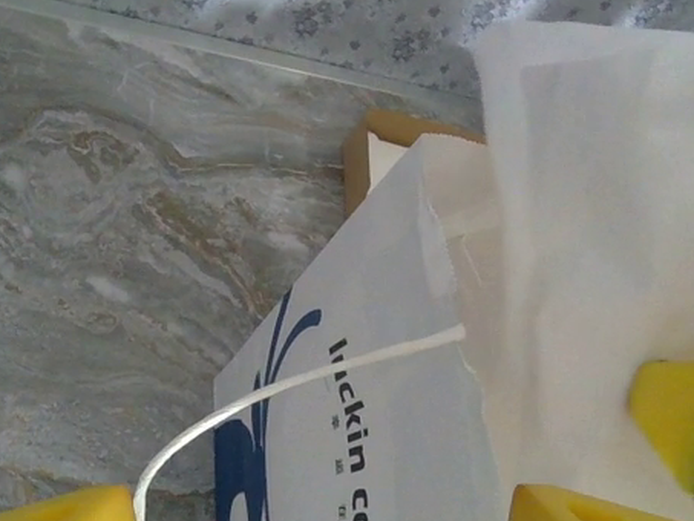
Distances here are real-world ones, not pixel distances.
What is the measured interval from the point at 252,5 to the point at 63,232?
0.970ft

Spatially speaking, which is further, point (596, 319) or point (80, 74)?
point (80, 74)

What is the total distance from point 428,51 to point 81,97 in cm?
37.3

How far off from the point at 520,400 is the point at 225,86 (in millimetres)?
469

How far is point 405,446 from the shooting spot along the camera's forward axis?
0.196 m

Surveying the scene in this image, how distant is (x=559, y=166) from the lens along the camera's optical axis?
0.191m

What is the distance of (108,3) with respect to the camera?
0.557 meters

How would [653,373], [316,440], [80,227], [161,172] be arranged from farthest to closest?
[161,172]
[80,227]
[316,440]
[653,373]

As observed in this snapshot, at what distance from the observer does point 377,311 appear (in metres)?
0.215

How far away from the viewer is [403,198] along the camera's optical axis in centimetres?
20.7

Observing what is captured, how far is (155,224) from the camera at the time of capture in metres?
0.472

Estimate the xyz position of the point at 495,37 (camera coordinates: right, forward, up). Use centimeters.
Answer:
(4.9, 20.4, 7.3)

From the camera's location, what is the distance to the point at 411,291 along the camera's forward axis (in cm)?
19.7

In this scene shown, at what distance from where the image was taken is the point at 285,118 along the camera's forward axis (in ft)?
1.920

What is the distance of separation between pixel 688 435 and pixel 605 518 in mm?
88

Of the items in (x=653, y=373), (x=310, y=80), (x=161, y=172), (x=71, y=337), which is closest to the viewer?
(x=653, y=373)

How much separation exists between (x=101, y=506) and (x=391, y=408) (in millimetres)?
138

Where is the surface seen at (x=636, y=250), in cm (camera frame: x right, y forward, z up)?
(8.4, 18.0, 0.3)

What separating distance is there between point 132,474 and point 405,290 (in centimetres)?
27.8

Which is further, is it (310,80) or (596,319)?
(310,80)

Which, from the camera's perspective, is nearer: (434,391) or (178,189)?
(434,391)

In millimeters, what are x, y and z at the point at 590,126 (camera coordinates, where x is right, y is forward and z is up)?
(74, 190, 41)

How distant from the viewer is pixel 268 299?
48.9cm
